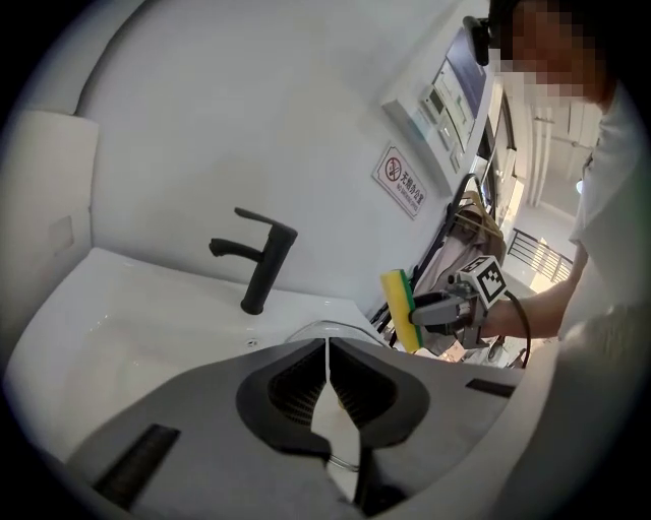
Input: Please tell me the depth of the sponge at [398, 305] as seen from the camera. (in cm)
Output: Approx. 23.1 centimetres
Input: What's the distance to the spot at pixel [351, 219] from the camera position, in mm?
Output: Approx. 397 millimetres
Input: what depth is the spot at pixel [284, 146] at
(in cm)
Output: Approx. 25.1 centimetres
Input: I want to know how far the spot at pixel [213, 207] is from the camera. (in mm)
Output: Approx. 245 millimetres
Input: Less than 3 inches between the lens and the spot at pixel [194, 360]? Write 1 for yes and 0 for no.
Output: 0
